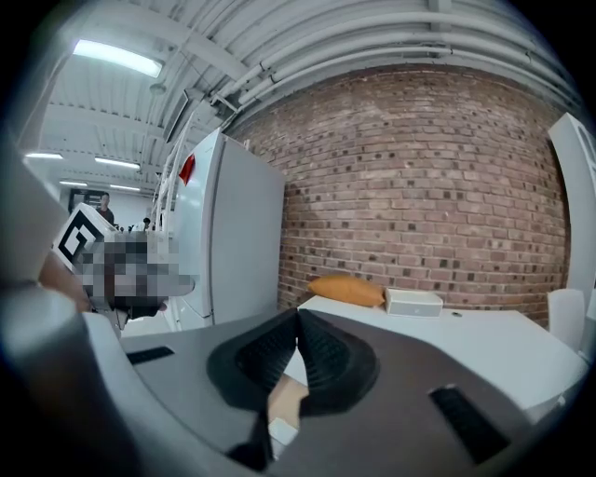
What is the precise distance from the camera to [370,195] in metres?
0.73

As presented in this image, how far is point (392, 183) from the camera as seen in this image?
0.67 m

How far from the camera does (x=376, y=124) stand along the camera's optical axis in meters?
0.69

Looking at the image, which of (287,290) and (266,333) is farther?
(287,290)

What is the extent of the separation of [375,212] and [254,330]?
809 mm

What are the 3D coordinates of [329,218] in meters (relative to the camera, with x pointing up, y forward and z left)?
(0.131, 0.857, -0.176)

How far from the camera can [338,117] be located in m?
0.82

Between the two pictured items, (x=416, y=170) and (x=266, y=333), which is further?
(x=416, y=170)

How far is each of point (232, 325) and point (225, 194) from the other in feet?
2.08

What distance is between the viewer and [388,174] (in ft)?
2.22

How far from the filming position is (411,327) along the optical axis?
40.6cm

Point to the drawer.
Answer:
(284,396)

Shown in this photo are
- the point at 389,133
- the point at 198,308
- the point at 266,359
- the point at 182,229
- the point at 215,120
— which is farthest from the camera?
the point at 215,120

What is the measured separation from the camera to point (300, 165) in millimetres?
976

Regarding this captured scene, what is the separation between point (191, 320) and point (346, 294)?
82.5cm

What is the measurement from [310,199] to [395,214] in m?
0.53

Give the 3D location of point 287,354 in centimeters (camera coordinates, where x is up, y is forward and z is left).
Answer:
(-8.7, 8.8, 1.0)

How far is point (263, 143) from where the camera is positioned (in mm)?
1202
